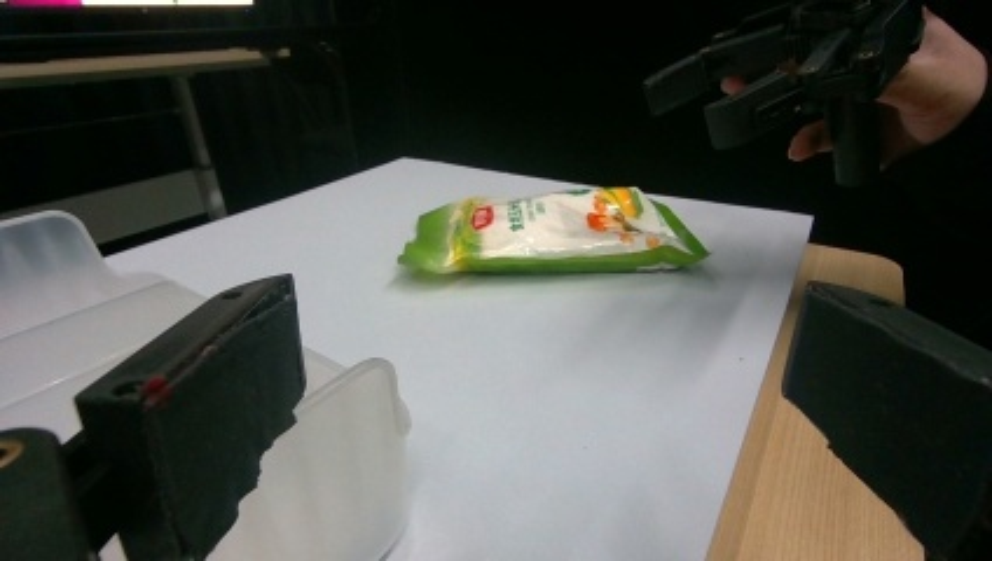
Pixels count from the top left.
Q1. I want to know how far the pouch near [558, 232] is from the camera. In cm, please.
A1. approximately 38.5 centimetres

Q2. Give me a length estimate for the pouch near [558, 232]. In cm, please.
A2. approximately 21.5 centimetres

